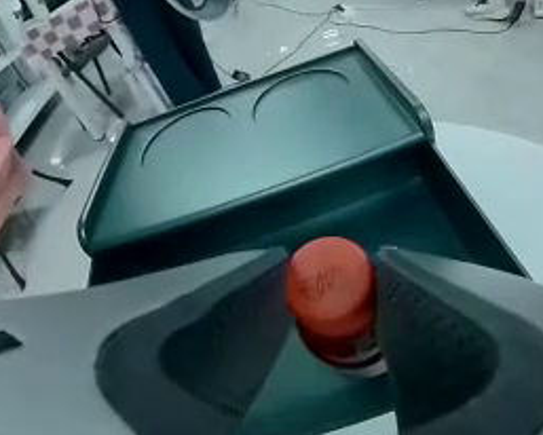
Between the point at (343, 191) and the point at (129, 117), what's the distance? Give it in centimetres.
215.7 cm.

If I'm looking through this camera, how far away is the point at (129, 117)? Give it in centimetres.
203.0 cm.

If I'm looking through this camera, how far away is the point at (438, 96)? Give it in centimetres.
117.8 cm.

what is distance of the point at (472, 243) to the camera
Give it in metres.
0.175 m.

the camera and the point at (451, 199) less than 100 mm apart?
No.

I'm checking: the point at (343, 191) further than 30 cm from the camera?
No.

